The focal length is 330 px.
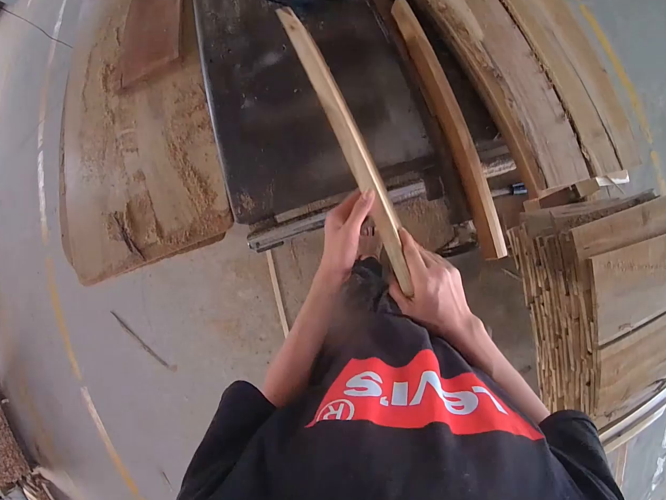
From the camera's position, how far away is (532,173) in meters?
0.46

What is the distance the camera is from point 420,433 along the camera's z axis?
21.2 cm

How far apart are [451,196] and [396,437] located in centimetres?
46.4

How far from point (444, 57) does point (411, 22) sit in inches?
5.09

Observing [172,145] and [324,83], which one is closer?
[324,83]

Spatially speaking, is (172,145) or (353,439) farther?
(172,145)

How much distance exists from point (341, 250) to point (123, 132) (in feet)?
2.20

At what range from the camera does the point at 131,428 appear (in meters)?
1.61

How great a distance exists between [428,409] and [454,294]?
8.07 inches

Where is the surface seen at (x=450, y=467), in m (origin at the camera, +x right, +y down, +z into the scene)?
(0.079, 0.149, 0.177)

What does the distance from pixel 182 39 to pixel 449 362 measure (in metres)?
0.90

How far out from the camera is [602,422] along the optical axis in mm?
689

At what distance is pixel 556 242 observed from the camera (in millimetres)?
812

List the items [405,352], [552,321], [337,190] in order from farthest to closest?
[552,321] → [337,190] → [405,352]

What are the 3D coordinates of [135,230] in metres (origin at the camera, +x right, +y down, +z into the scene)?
(-0.461, -0.046, 0.661)

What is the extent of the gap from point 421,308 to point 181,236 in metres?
0.51

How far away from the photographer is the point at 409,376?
0.974 feet

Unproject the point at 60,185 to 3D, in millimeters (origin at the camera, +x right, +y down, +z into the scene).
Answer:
(-855, -202, 741)

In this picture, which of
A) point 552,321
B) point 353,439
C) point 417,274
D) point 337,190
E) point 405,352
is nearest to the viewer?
point 353,439

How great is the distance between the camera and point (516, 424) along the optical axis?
0.740 feet

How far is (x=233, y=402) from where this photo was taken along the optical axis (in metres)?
0.33

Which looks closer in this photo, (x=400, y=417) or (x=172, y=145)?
(x=400, y=417)

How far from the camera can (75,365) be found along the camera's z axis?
160.6cm
